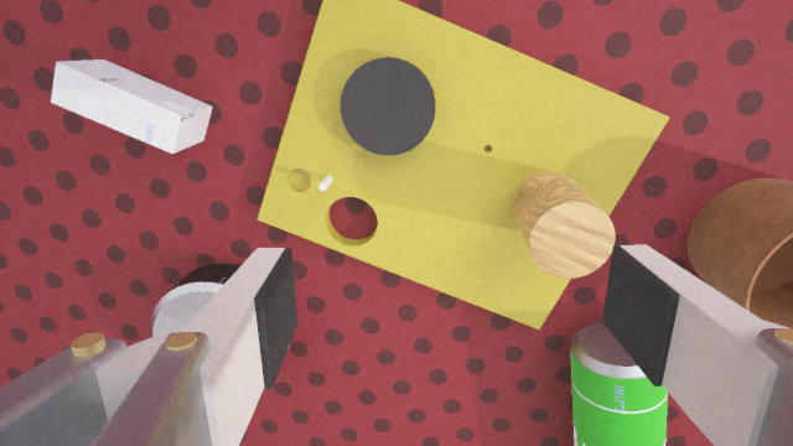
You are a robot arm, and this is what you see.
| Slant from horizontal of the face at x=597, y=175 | 0° |
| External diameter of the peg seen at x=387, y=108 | 5.0 cm |
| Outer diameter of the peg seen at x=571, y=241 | 3.8 cm |
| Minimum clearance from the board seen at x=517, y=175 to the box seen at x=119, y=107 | 4.5 cm |
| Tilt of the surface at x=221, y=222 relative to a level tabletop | 0° |
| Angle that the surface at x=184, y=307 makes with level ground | 0° |
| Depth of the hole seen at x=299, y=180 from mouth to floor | 0.4 cm |
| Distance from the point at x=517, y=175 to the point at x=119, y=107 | 21.2 cm |
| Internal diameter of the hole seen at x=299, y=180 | 1.4 cm |
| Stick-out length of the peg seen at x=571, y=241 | 5.5 cm |
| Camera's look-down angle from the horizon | 68° |
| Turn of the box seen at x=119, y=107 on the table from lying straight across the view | 23° |
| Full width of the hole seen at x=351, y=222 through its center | 3.2 cm |
